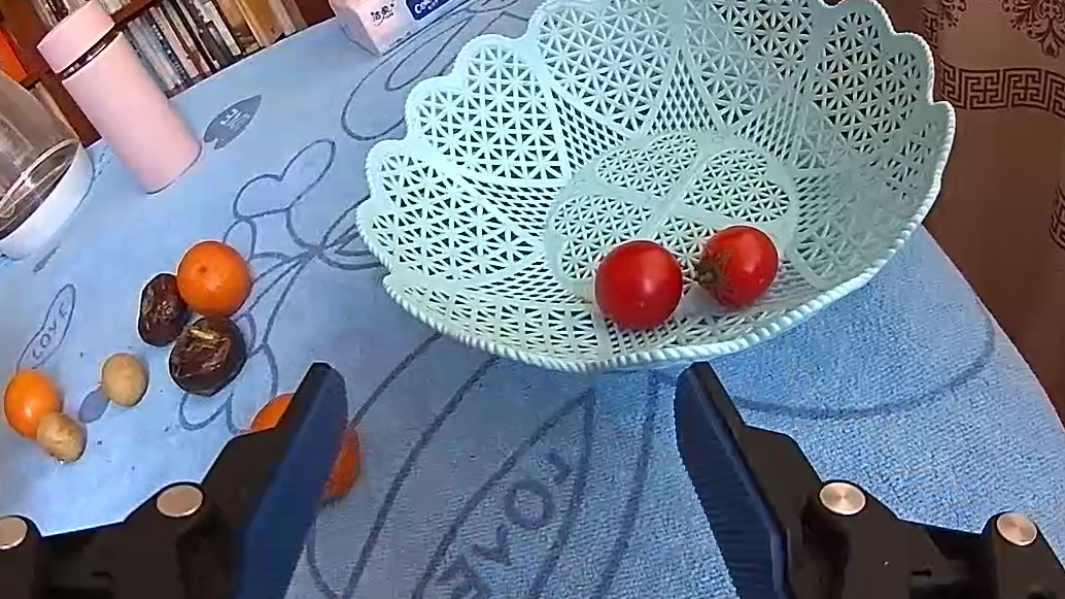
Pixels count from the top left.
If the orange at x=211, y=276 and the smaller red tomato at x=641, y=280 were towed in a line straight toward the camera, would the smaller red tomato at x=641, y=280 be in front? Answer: yes
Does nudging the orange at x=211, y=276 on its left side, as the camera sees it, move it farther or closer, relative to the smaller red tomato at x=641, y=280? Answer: closer
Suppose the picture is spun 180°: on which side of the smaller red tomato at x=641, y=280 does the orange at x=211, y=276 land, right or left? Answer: right
